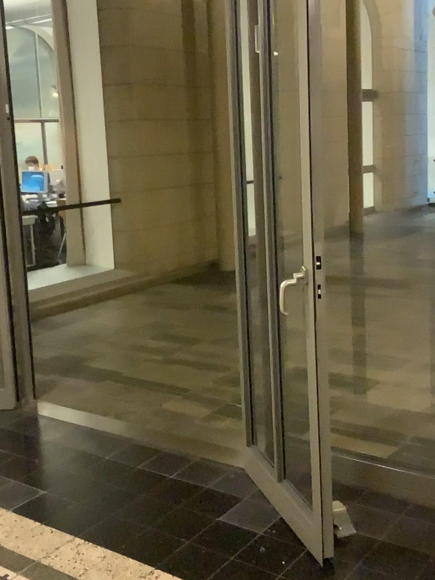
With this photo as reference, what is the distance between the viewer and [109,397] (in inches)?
178

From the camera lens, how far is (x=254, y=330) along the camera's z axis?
11.0 feet

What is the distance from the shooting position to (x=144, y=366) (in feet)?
16.5

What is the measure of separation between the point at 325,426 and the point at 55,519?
1.21m

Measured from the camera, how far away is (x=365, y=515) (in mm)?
3075

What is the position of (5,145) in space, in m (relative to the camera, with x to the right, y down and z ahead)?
(-1.19, -0.81, 4.18)

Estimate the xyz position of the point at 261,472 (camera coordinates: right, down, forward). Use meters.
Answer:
(0.19, 0.79, 3.36)

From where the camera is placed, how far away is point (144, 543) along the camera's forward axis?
295cm

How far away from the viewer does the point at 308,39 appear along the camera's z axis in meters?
2.39

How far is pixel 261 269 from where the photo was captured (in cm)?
327

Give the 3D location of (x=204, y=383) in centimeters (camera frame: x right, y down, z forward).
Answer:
(-8, 57, 469)

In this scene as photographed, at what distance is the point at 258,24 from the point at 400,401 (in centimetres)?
217

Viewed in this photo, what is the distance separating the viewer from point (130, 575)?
9.00ft

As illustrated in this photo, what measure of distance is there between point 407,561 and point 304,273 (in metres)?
1.09

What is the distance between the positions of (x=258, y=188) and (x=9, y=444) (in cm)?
188

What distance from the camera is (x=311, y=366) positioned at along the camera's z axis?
2.65 meters
